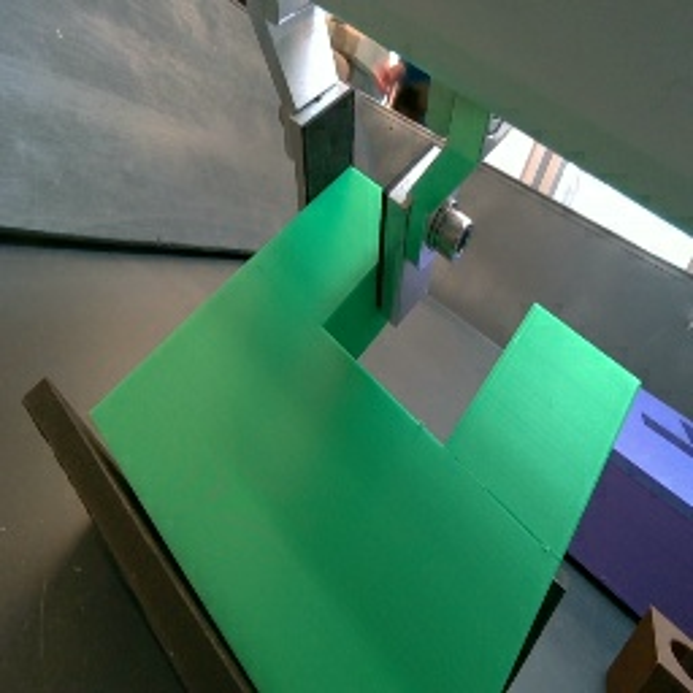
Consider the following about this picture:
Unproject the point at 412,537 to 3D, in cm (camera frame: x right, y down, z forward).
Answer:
(1.6, 3.1, 9.2)

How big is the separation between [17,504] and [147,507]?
0.181 feet

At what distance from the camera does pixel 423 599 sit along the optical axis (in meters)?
0.087

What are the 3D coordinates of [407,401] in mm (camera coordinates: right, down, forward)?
(47, 29, 291)

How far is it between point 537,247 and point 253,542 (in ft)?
1.640

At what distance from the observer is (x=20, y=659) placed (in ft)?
0.315

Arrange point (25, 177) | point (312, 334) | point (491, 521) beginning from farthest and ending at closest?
point (25, 177), point (312, 334), point (491, 521)

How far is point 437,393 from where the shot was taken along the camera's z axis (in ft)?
1.070

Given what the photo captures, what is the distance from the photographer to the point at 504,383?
4.27 inches

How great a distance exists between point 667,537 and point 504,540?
0.168 m

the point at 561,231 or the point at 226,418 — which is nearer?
the point at 226,418

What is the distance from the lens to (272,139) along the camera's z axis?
423 mm

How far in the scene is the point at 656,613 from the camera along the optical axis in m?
0.162

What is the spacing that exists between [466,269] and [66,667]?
1.694 feet

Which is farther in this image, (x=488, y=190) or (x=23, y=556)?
(x=488, y=190)

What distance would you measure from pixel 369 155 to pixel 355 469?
55.0 cm

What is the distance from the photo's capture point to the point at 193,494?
98 mm

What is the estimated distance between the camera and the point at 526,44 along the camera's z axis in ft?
0.202

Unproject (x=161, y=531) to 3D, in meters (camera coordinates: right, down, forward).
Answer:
(-0.040, 0.032, 0.095)

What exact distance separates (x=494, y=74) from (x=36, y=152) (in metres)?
0.263

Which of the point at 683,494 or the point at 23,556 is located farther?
the point at 683,494

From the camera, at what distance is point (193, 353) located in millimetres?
115

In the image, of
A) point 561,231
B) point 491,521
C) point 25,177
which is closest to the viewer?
point 491,521
